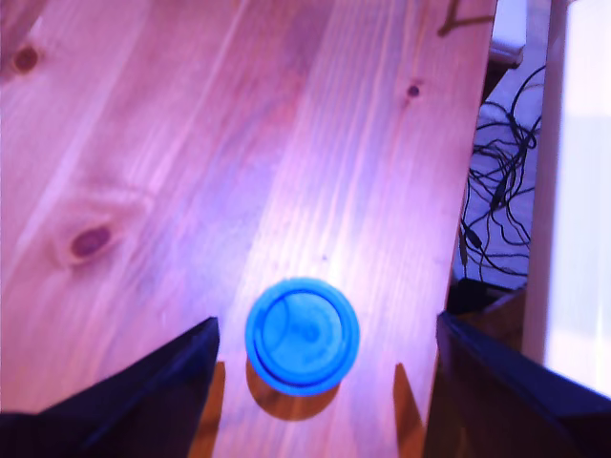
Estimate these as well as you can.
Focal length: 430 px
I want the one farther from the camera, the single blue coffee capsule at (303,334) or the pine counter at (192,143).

The pine counter

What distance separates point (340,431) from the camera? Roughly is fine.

Approx. 0.16 m

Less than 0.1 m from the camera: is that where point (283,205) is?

No

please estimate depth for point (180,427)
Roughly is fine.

Approx. 0.11 m

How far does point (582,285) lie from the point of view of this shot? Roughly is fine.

Approx. 0.18 m

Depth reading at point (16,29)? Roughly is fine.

Approx. 0.21 m

